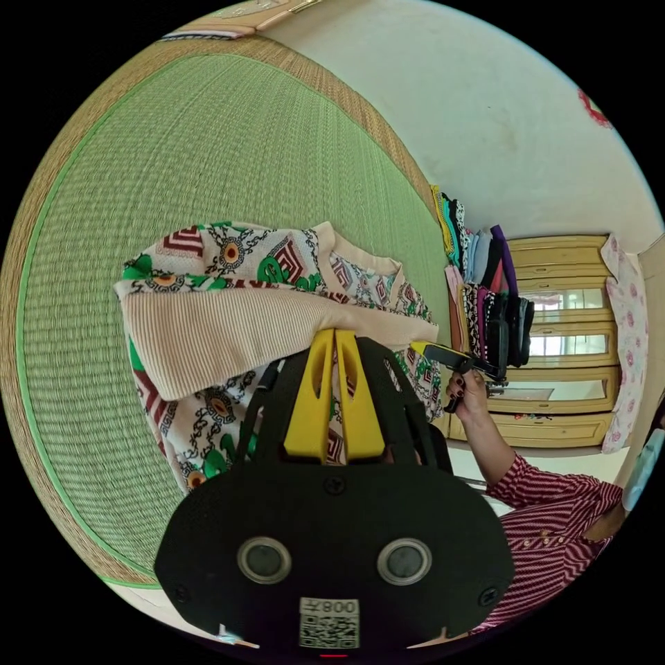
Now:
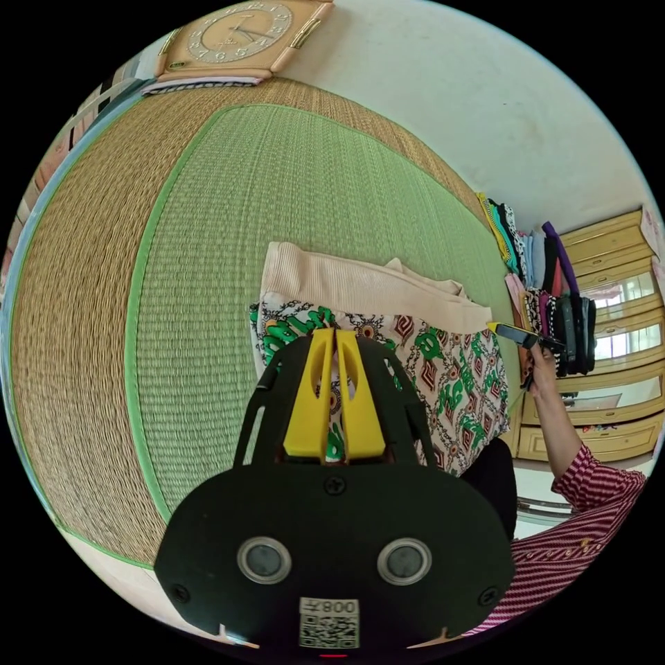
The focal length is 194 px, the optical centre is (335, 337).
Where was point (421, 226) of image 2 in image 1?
[365, 198]
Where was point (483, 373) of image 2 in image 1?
[416, 360]
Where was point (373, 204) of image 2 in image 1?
[314, 163]
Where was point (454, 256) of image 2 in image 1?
[397, 236]
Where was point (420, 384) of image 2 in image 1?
hidden
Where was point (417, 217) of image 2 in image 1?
[362, 187]
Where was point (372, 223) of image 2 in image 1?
[307, 180]
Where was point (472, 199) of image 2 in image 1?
[425, 188]
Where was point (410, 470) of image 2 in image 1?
on the gripper
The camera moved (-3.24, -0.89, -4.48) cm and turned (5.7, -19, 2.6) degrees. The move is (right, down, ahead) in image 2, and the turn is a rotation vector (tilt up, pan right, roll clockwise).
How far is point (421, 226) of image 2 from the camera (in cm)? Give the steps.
Match in image 1: (365, 198)
Lens distortion: too large to triangulate
Estimated depth ≈ 37.4 cm
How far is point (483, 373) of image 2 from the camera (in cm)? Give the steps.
Match in image 1: (416, 360)
Lens distortion: too large to triangulate
Estimated depth ≈ 39.6 cm
